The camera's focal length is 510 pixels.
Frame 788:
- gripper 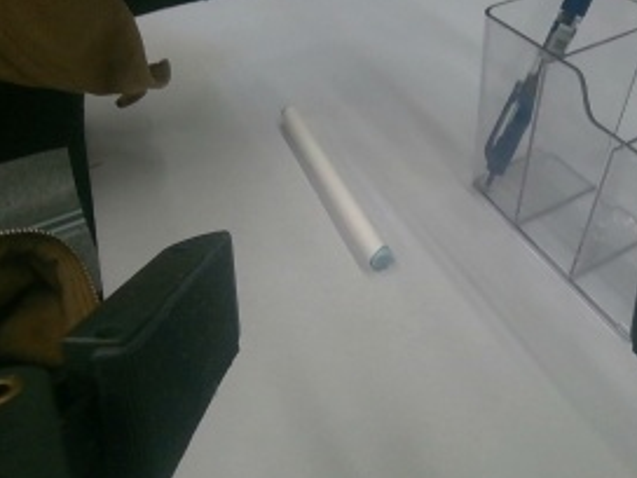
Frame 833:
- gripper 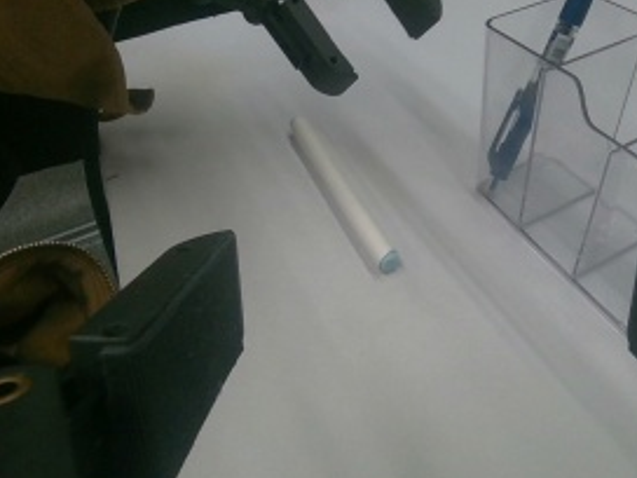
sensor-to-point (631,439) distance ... 18.7 centimetres.
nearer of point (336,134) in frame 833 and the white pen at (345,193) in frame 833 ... The white pen at (345,193) in frame 833.
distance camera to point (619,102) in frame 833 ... 22.8 centimetres.
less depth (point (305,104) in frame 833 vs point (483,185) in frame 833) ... Point (483,185) in frame 833.
